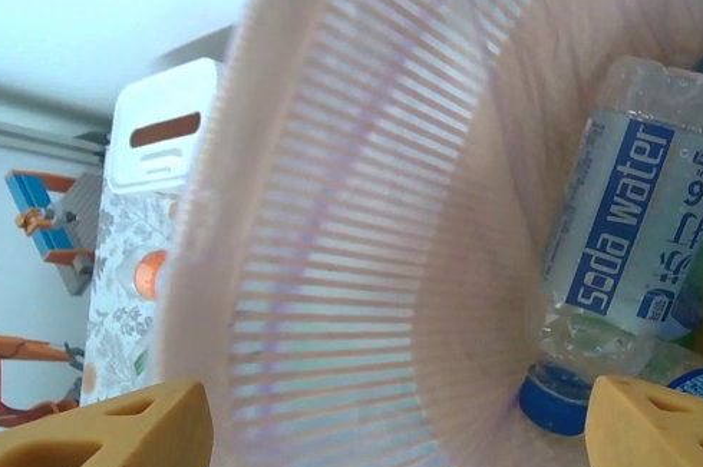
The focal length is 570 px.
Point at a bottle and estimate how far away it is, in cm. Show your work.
Position in the image: (667, 133)
Edges: (561, 213), (688, 270)
Span in pixels = sqrt((688 - 561)^2 + (270 - 213)^2) = 139 px
True span ≈ 5.1 cm
Depth = focal length * true span / span in pixels = 570 * 5.1 / 139 = 20.9 cm
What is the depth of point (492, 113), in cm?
22.6
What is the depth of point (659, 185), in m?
0.205
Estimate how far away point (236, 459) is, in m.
0.147
